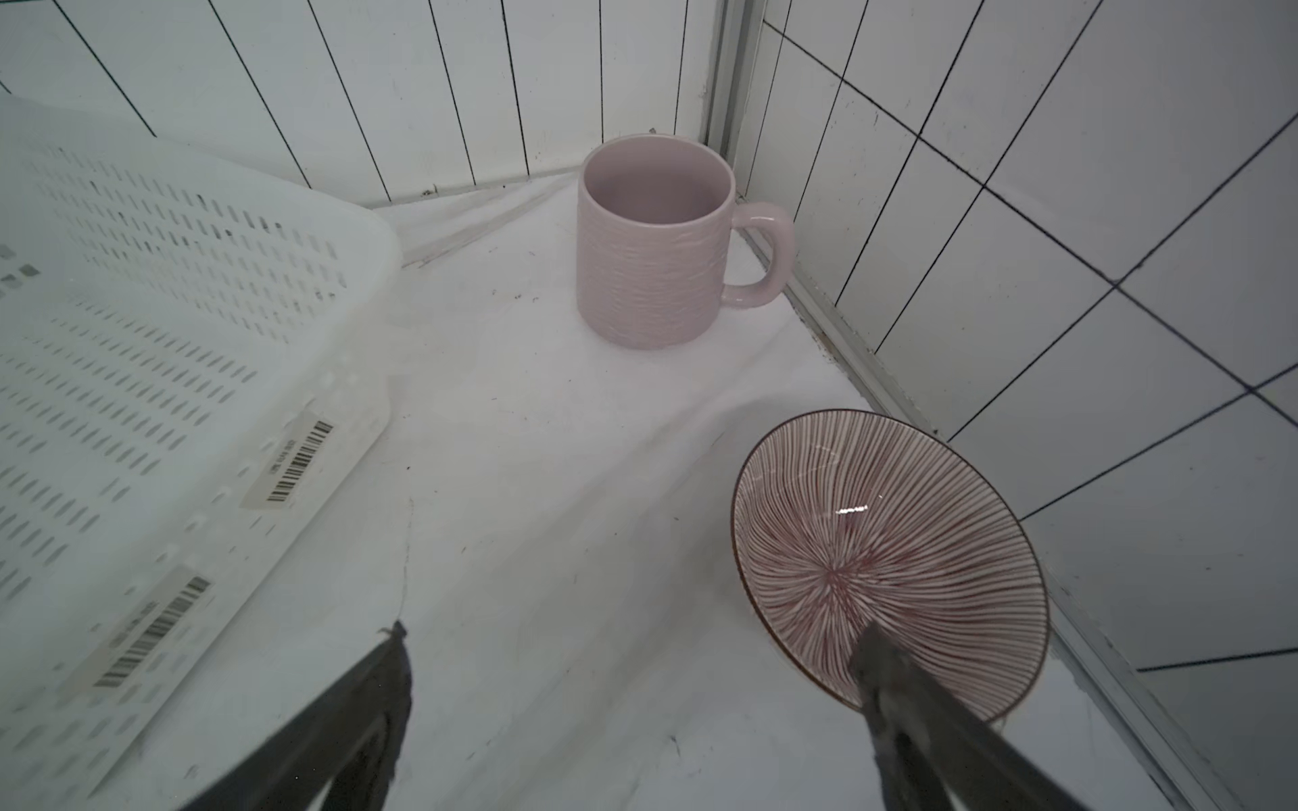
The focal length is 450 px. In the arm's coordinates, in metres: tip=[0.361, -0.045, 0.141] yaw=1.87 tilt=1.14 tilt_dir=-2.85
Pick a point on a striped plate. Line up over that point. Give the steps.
Striped plate: pixel (854, 510)
Spot straight below the gripper: (626, 730)
Offset right in the image: about 0.107 m
Offset up in the image: about 0.080 m
Image right, in the arm's axes = (cos(yaw), sin(yaw)) = (cos(1.87), sin(1.87)) = (-0.295, 0.956)
Image up, in the arm's axes = (-sin(yaw), cos(yaw)) = (-0.956, -0.295)
Move = offset right * image right + offset up * image up = 0.107 * (-0.295, 0.956) + 0.080 * (-0.956, -0.295) = (-0.108, 0.079) m
Target = tip + move = (0.361, -0.045) + (-0.108, 0.079) = (0.253, 0.034) m
Distance to move = sqrt((-0.108)^2 + 0.079^2) = 0.134 m
Lined up to begin with (within 0.02 m)? 0.134 >= 0.02, so no
